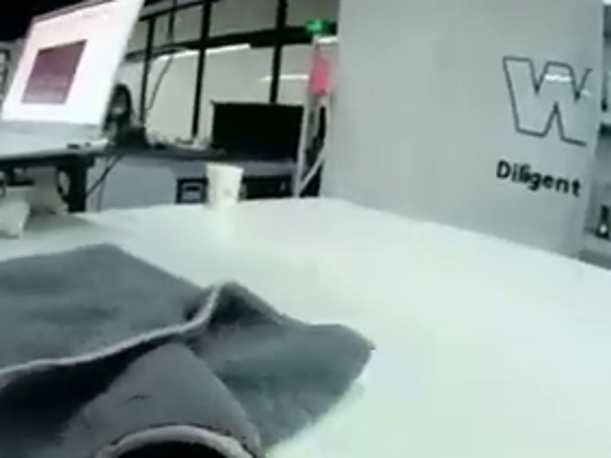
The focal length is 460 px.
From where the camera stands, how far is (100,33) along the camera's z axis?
0.617 m

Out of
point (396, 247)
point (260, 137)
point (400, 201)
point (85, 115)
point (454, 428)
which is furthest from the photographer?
point (260, 137)

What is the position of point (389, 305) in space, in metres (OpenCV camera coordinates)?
(0.090, 0.079, 0.471)

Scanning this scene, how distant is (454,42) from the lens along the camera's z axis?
2.625 meters

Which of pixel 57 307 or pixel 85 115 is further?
pixel 85 115

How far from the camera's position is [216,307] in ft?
1.095

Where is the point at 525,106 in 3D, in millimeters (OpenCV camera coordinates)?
(1337, -741, 2459)

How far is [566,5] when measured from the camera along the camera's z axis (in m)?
2.208

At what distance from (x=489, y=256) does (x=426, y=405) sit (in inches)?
23.11

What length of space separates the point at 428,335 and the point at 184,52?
4.966 metres

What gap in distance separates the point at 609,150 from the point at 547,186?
0.463 m

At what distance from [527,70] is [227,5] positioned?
3114mm

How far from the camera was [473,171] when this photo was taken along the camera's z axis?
8.777ft

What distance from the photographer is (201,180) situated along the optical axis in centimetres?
252.0

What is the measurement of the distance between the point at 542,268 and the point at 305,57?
137.06 inches

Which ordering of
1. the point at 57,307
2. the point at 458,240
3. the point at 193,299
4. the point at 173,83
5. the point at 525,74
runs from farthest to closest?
the point at 173,83 → the point at 525,74 → the point at 458,240 → the point at 193,299 → the point at 57,307

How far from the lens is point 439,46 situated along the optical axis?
2677 mm

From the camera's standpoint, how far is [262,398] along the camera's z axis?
0.254 metres

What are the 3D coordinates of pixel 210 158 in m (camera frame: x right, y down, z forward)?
(-0.566, -0.430, 2.705)

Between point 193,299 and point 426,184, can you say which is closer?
point 193,299

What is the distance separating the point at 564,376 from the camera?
0.342 m

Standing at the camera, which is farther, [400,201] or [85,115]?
[400,201]

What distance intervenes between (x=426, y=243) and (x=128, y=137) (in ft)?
8.949
